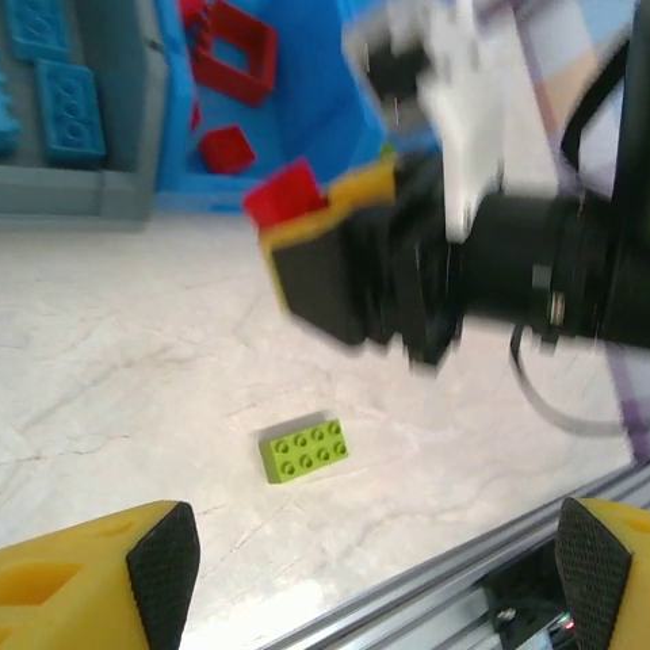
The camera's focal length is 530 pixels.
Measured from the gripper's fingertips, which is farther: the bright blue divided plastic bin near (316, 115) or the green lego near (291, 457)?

bright blue divided plastic bin

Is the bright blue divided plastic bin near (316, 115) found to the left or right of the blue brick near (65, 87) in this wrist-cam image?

right

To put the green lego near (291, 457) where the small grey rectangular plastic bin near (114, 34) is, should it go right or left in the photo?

left

